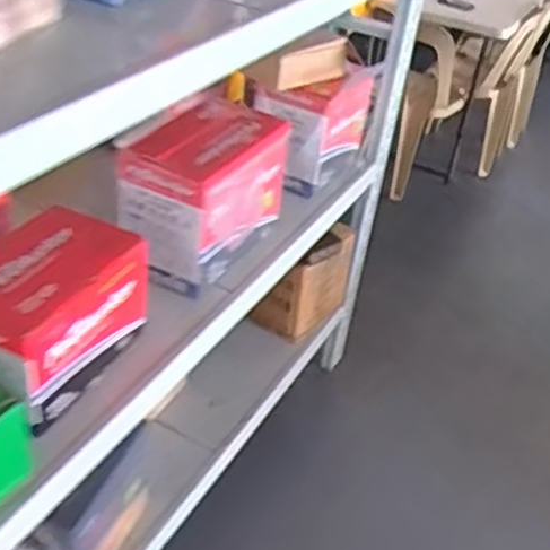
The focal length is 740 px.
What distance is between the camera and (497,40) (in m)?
2.639

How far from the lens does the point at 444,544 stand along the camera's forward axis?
5.696ft

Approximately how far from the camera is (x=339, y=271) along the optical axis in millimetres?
1811

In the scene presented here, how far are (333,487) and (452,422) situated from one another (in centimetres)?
36.3

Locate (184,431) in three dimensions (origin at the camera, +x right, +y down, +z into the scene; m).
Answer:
(-0.200, 0.345, 1.622)

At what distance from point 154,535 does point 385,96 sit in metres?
1.055

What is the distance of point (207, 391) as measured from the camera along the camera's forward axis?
1712 mm

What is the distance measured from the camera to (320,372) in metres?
2.138

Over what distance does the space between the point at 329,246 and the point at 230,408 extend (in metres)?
0.433

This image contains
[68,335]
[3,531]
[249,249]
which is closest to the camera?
[3,531]

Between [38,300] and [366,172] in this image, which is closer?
[38,300]

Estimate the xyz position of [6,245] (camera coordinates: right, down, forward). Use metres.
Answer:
(-0.400, -0.044, 1.081)

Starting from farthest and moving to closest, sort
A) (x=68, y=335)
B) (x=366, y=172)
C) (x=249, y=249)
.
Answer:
1. (x=366, y=172)
2. (x=249, y=249)
3. (x=68, y=335)

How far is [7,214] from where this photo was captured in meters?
1.204

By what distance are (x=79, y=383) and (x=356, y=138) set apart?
857mm

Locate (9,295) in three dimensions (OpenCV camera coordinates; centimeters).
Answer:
(-36.6, 2.8, 100.1)

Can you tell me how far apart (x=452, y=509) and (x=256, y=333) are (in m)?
0.627

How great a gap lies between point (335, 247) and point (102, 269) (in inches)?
31.77

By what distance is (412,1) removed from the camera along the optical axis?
153.5cm

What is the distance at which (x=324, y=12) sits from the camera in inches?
43.14

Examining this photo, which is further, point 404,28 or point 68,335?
point 404,28

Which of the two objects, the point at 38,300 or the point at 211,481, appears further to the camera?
the point at 211,481

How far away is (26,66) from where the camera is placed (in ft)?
2.892
